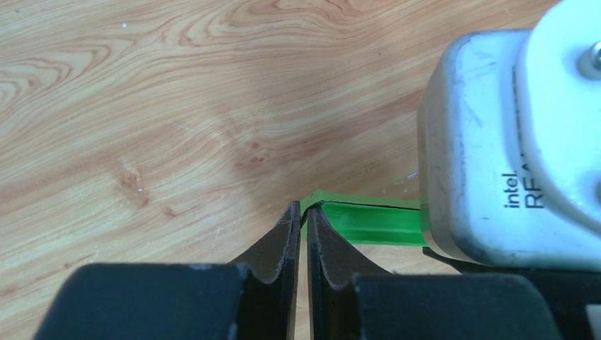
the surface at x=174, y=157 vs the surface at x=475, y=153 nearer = surface at x=475, y=153
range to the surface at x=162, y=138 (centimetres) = 22.0
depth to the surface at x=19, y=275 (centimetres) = 20.5
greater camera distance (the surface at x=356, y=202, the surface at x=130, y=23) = surface at x=130, y=23
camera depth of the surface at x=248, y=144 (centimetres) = 22.8
